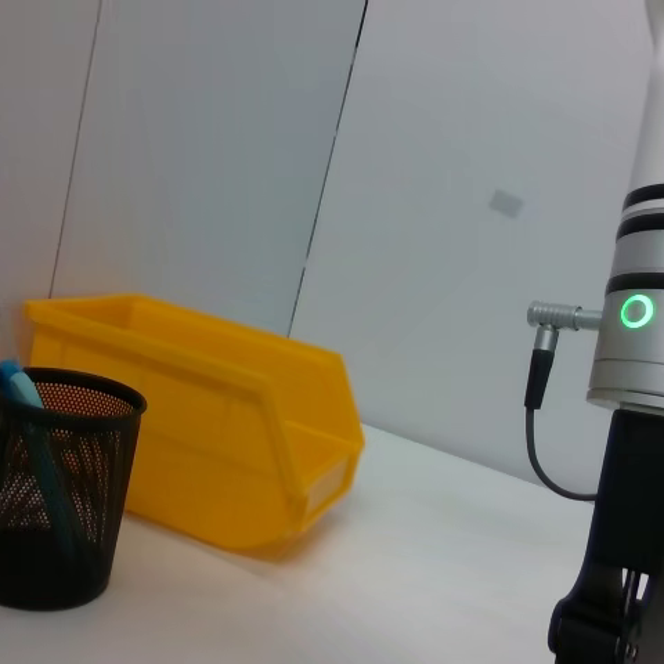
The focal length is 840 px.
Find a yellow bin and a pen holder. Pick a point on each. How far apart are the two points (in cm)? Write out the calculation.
Yellow bin: pixel (206, 417), depth ≈ 51.9 cm
Pen holder: pixel (46, 484), depth ≈ 41.3 cm
Gap in the image plane ≈ 7.4 cm
Depth gap = 51.9 - 41.3 = 10.6 cm
Straight-line distance = sqrt(gap in the image plane^2 + depth gap^2) = sqrt(7.4^2 + 10.6^2) = 12.9 cm
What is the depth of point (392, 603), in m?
0.519
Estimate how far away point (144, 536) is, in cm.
53.2
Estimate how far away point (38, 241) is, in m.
0.571
